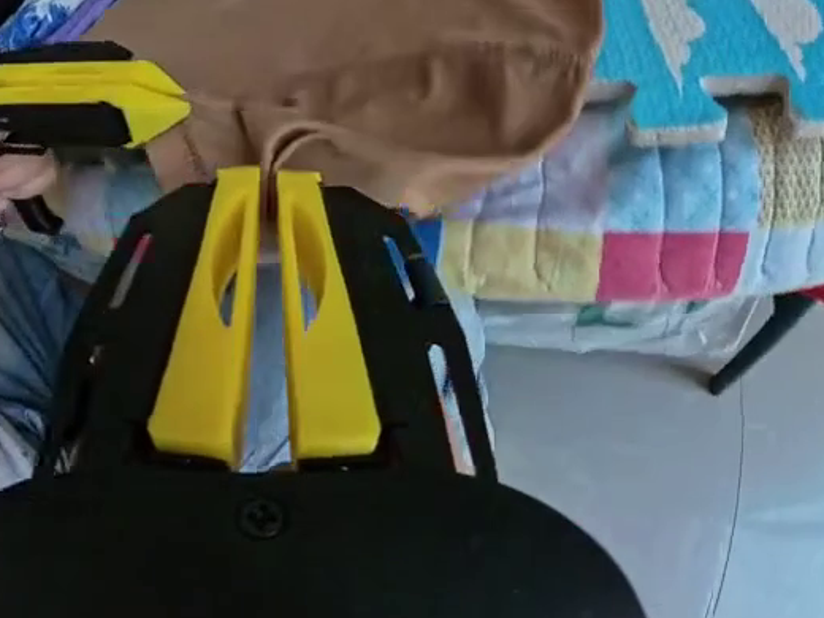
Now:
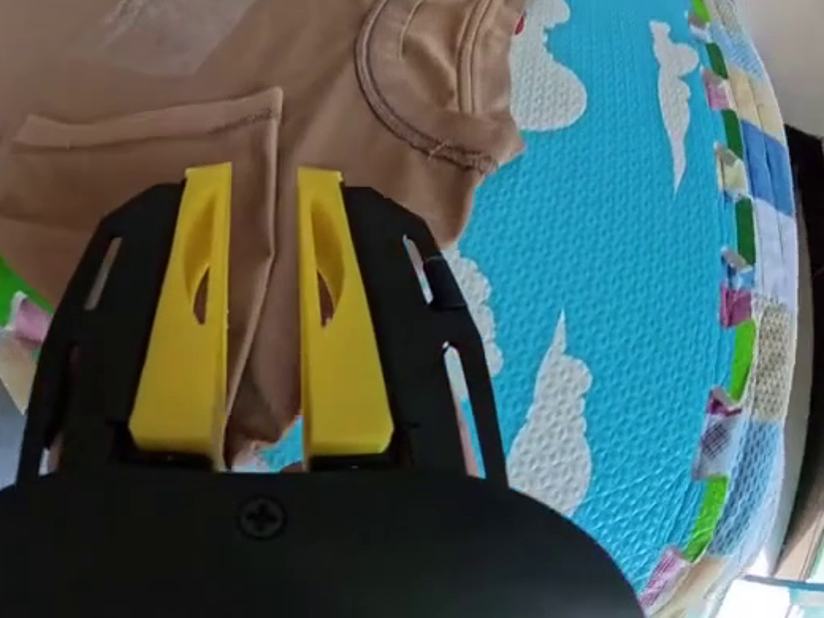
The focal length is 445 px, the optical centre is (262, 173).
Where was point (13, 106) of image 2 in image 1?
[187, 47]
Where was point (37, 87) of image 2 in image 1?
[206, 28]
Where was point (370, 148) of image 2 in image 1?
out of view
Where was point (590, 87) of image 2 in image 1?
out of view
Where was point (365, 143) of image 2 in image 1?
out of view
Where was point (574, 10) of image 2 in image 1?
out of view
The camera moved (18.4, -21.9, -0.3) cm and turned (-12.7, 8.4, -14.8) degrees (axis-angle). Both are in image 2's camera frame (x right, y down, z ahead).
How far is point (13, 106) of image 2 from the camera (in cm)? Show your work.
In image 1: (187, 47)
Lens distortion: too large to triangulate
Depth ≈ 47.5 cm
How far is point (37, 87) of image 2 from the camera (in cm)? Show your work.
In image 1: (206, 28)
Lens distortion: too large to triangulate
Depth ≈ 48.4 cm
